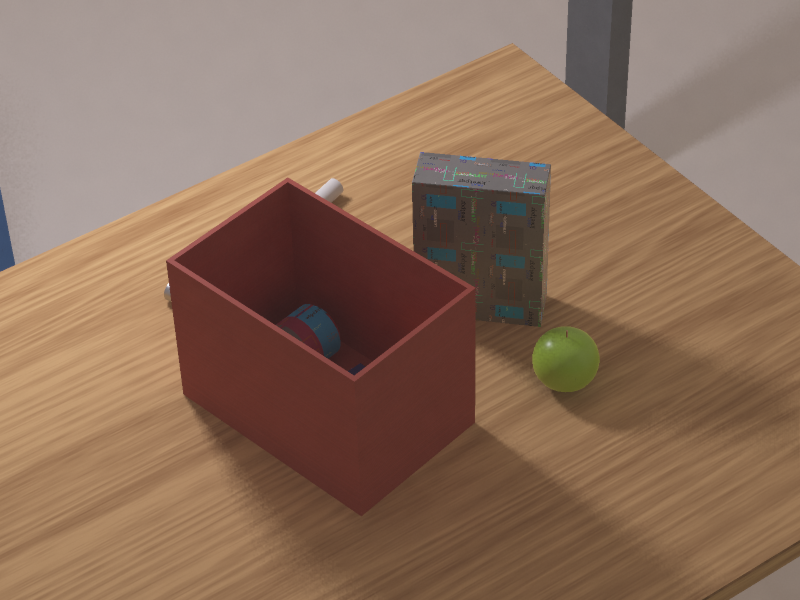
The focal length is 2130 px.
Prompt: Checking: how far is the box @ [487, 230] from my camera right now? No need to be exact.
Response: It's roughly 2.6 m from the lens.

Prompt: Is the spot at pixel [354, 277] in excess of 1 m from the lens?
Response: yes

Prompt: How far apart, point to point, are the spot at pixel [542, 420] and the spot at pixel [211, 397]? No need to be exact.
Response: I'd say 0.4 m.

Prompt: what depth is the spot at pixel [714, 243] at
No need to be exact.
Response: The spot at pixel [714, 243] sits about 2.8 m away.

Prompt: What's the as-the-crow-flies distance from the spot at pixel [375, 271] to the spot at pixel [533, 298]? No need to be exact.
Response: Approximately 0.2 m.

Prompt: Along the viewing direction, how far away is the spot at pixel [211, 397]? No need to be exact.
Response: Close to 2.6 m.

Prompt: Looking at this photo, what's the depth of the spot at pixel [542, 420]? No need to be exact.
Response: Around 2.6 m.

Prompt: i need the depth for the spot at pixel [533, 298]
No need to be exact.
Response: 2.6 m or so.

